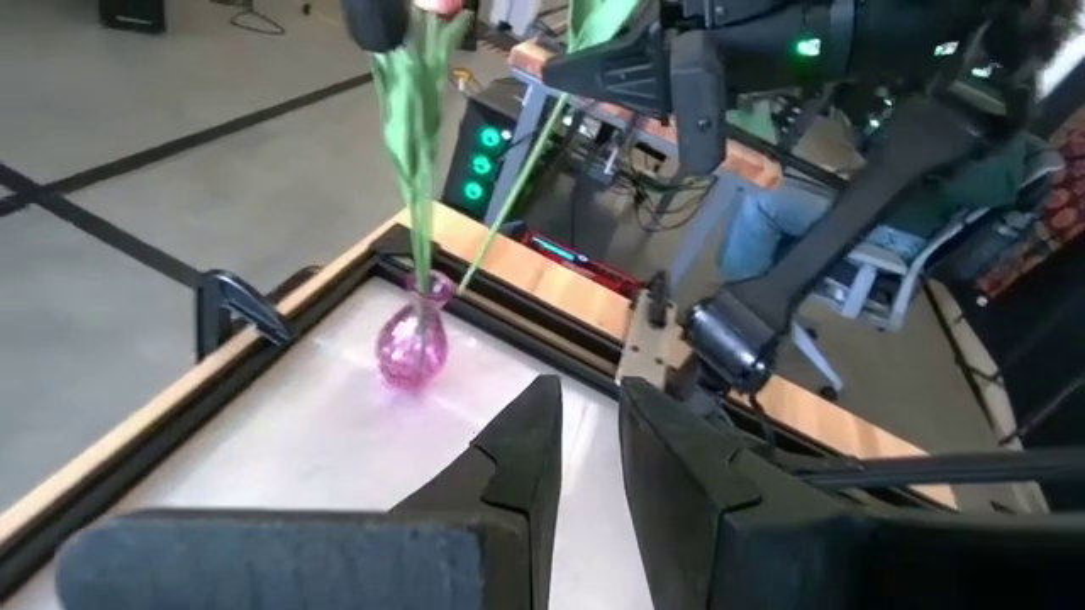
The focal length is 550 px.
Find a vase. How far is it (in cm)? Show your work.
Position in the image: (412, 339)
Opposite edges: (382, 327), (444, 333)
Span in pixels = √((444 − 382)² + (333 − 327)²) = 62 px
Real span ≈ 5.3 cm
Depth = focal length × real span ÷ span in pixels = 550 × 5.3 ÷ 62 = 47.0 cm
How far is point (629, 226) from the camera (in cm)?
255.4
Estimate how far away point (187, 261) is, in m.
1.622
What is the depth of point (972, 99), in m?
0.434
